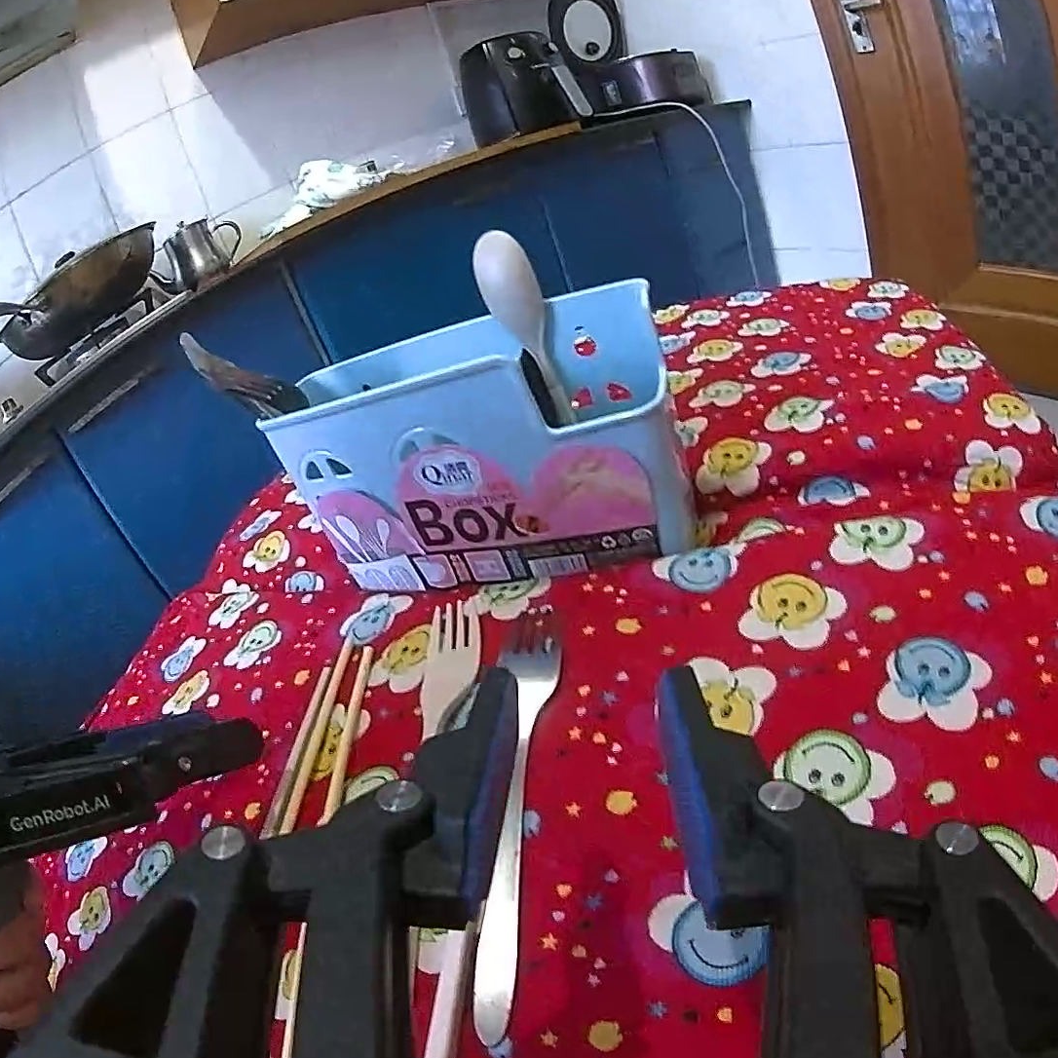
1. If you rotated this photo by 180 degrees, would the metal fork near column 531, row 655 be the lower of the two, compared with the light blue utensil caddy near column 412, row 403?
no
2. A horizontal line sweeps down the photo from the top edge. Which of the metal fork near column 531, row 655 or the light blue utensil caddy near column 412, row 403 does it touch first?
the light blue utensil caddy
